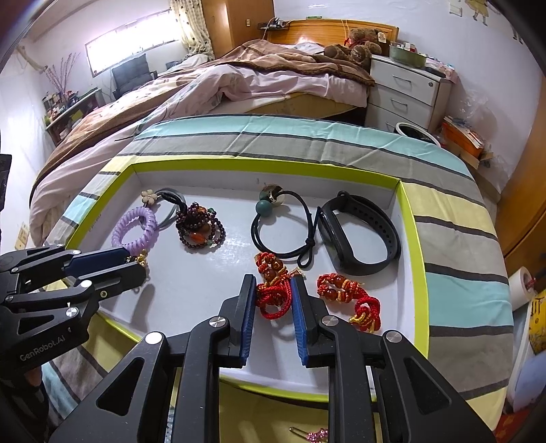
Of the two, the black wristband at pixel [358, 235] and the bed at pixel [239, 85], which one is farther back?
bed
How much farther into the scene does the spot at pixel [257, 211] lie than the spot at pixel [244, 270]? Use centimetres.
2.4
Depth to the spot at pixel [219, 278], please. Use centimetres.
13.9
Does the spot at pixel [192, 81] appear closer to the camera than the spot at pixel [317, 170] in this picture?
no
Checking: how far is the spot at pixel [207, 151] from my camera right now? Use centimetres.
24.8
